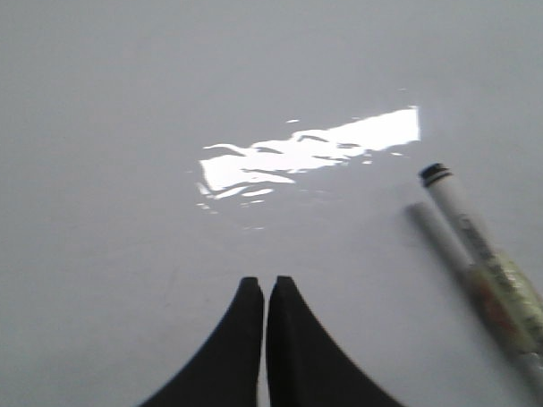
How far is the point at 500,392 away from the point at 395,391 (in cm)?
5.0

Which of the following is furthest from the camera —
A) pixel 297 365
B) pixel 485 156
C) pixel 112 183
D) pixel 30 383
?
pixel 485 156

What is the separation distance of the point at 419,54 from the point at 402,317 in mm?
173

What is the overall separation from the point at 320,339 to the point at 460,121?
23.3 centimetres

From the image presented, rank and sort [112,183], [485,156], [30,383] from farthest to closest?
1. [485,156]
2. [112,183]
3. [30,383]

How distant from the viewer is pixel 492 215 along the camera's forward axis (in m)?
0.254

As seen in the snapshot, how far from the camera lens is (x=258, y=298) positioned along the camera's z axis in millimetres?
101

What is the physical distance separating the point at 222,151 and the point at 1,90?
0.451 ft

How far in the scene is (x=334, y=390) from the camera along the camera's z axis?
69 mm

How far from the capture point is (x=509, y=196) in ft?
0.852

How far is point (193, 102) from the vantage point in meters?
0.269

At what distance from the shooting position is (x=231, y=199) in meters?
0.248

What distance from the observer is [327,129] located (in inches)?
10.58

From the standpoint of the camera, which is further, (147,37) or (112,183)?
(147,37)

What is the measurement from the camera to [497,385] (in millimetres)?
219

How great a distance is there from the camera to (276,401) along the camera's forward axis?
9.0 centimetres

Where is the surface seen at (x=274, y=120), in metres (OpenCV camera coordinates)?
(0.002, -0.051, 0.268)

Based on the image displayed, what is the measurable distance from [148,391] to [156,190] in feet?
0.335

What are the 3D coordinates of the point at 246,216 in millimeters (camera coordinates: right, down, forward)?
(-14, 7, 246)

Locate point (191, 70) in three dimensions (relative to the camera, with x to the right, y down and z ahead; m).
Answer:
(-0.051, -0.085, 0.277)

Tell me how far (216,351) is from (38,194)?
204 mm

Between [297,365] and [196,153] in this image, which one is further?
[196,153]
